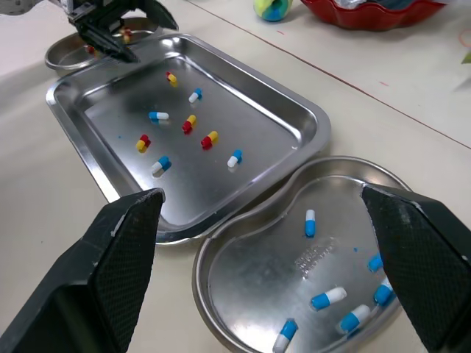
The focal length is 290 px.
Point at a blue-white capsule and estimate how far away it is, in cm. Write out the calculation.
Location: (310, 227)
Edges: (310, 209), (310, 237)
Size in the image = 237 − 209 = 28 px
Real size ≈ 2.3 cm
Depth = focal length × real size / size in the image = 290 × 2.3 / 28 = 23.8 cm
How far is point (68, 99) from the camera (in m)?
0.357
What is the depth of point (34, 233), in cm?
24.3
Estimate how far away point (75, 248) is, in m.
0.064
